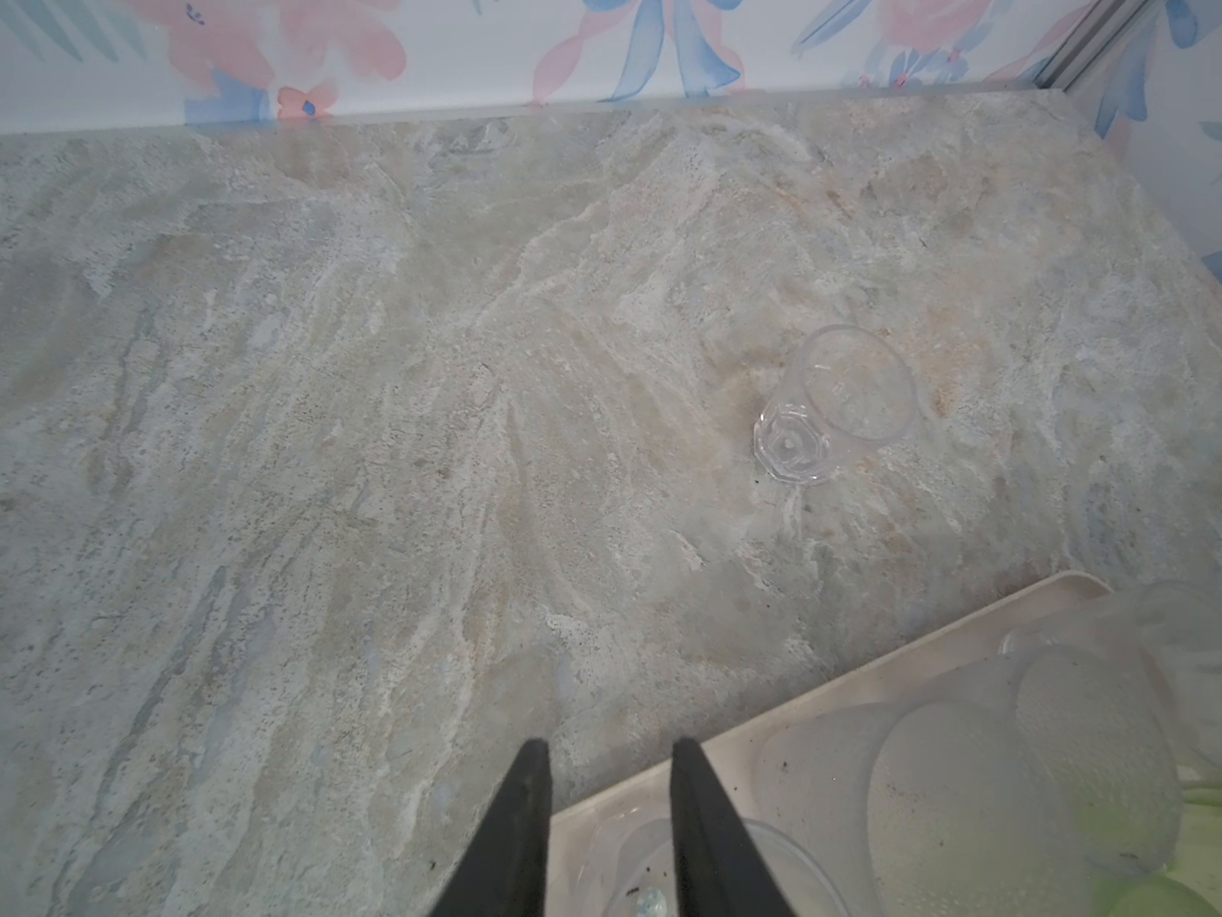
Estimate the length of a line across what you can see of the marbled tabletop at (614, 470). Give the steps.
Actual size ≈ 41.9 cm
Endpoints: (597, 112), (630, 773)
Size in the image = sqrt((630 - 597)^2 + (773 - 112)^2) = 662 px
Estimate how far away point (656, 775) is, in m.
0.23
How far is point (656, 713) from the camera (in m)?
0.25
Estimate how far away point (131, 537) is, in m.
0.24
